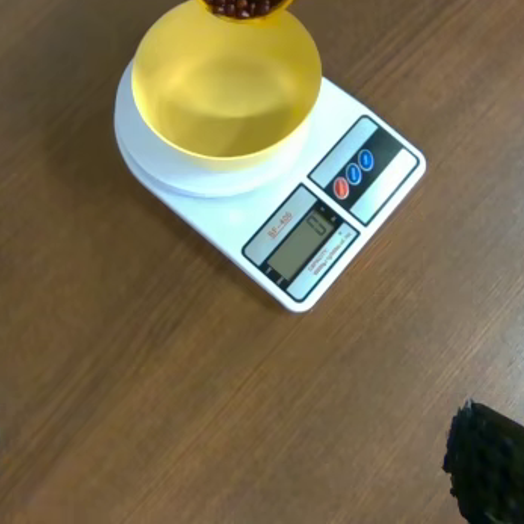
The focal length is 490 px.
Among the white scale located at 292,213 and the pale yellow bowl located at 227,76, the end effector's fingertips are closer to the white scale.
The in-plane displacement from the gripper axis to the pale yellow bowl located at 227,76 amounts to 0.1 inches to the left and 1.2 inches up.
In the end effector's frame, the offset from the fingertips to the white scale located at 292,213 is 1.7 inches to the right, 2.2 inches down and 10.0 inches forward.
